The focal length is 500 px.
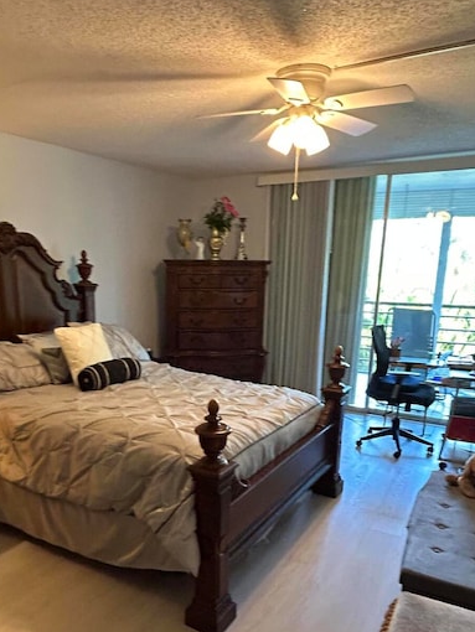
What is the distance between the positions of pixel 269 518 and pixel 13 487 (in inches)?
55.3

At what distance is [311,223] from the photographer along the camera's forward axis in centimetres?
506

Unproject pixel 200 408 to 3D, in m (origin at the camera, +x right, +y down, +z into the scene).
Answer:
(-0.22, 0.54, 2.77)

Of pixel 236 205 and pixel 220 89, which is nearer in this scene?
pixel 220 89

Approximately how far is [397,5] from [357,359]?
152 inches

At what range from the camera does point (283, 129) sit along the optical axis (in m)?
2.54

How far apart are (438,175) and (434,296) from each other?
1.15 meters

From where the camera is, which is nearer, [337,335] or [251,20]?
[251,20]

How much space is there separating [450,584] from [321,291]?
11.5 feet

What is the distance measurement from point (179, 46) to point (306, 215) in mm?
3064

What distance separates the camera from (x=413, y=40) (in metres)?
2.12

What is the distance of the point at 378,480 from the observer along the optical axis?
3.55m

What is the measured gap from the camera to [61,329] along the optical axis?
3344mm

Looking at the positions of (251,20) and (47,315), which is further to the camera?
(47,315)

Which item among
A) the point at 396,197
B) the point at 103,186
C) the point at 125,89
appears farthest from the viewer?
the point at 396,197

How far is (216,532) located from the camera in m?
1.95

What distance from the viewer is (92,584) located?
7.18 ft

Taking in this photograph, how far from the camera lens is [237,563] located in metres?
2.44

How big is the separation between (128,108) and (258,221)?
8.11 ft

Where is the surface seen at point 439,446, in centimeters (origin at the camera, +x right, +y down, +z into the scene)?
(176, 116, 434)

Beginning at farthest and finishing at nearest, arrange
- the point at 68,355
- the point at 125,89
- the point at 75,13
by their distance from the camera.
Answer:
the point at 68,355 → the point at 125,89 → the point at 75,13

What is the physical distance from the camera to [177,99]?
9.20 feet

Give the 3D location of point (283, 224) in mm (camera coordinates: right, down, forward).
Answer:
(433, -853, 5166)
